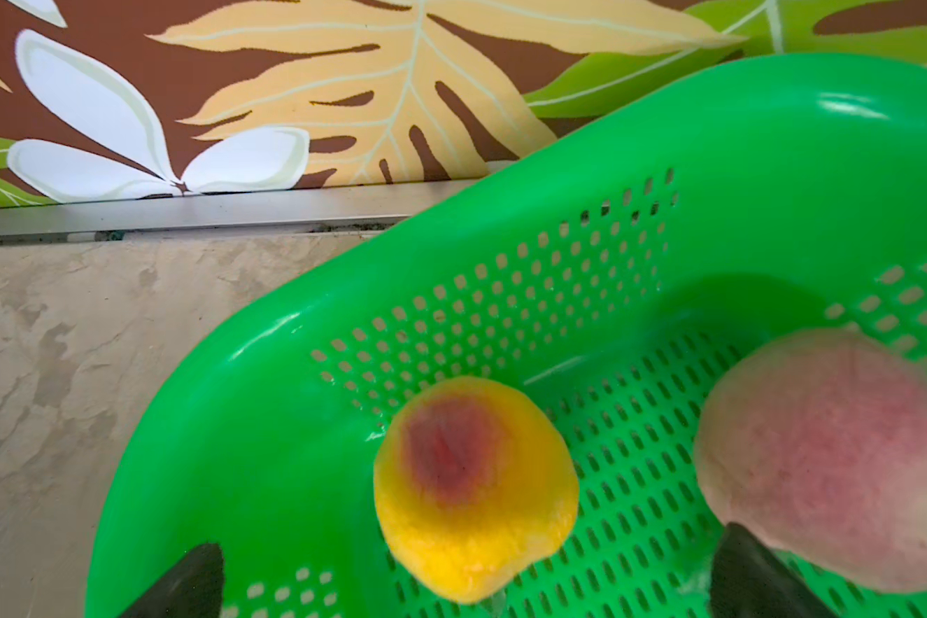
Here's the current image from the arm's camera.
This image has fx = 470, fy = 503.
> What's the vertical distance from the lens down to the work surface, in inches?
8.6
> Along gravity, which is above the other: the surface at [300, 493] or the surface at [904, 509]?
surface at [904, 509]
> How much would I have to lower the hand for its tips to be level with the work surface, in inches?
4.5
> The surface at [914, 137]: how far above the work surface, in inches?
3.5
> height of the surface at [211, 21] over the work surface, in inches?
3.7
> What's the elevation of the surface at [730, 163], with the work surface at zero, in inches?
3.0
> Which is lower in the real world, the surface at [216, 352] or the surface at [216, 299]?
surface at [216, 299]
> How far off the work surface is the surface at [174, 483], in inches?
3.6
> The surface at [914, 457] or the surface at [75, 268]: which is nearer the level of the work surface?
surface at [75, 268]
